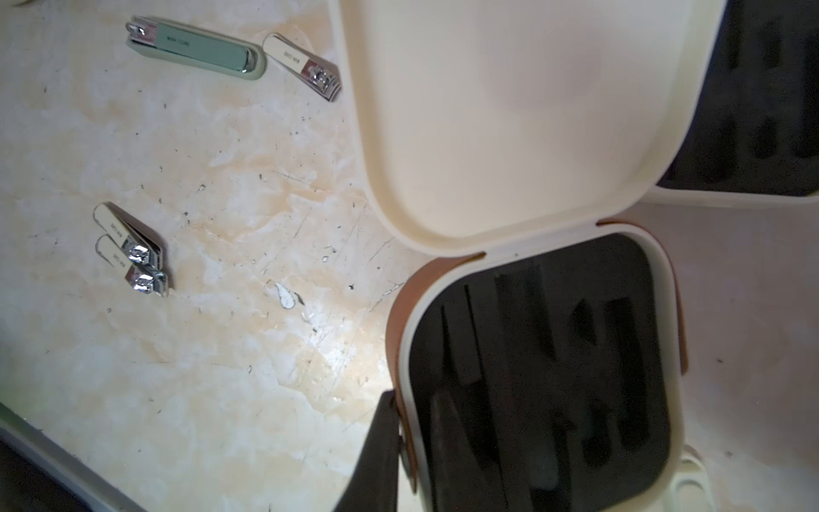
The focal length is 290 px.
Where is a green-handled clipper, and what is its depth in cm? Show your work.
Location: (166, 39)
Endpoints: (128, 31), (265, 63)
Size in the image = sqrt((265 - 128)^2 + (63 - 31)^2) = 141 px
Real size ≈ 9.3 cm
Distance = focal length * real size / size in the image = 290 * 9.3 / 141 = 19.1 cm
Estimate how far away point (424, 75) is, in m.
0.083
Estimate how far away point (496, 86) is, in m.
0.085
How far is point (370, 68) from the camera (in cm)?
8.2
